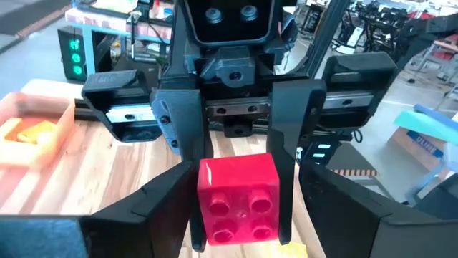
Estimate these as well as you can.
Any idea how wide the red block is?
About 31 mm across.
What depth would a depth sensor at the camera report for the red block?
90 mm.
